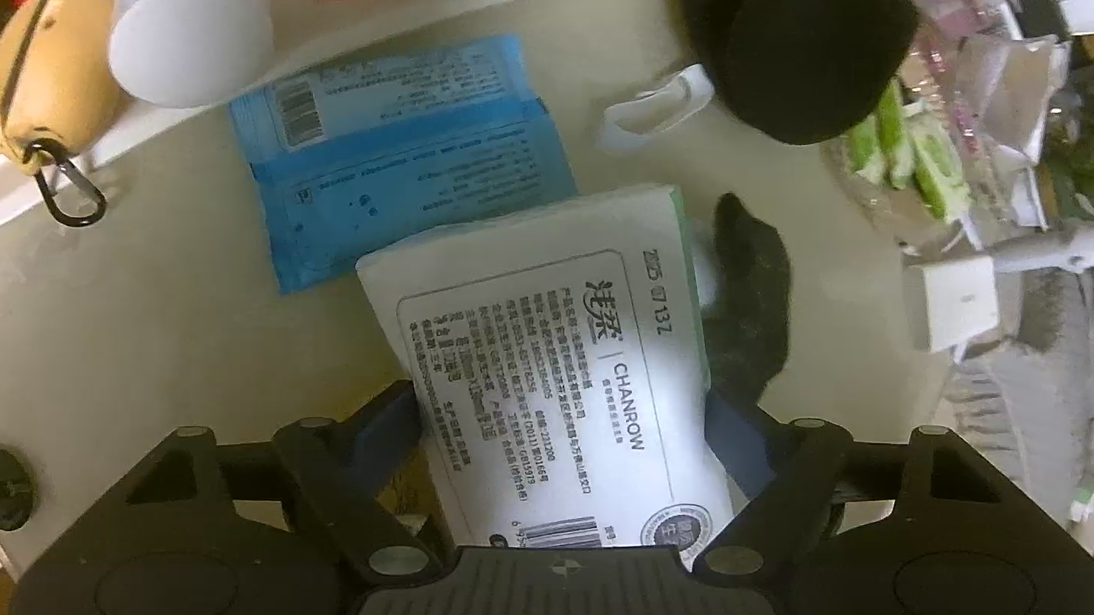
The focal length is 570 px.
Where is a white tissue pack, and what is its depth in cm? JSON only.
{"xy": [547, 365], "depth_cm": 13.5}
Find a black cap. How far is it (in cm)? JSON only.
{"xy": [807, 52], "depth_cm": 25.9}
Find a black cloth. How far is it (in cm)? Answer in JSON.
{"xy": [753, 304], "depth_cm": 22.9}
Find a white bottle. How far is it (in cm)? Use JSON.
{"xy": [188, 6], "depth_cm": 11.5}
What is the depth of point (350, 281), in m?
0.190
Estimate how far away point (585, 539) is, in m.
0.138
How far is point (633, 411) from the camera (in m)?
0.136
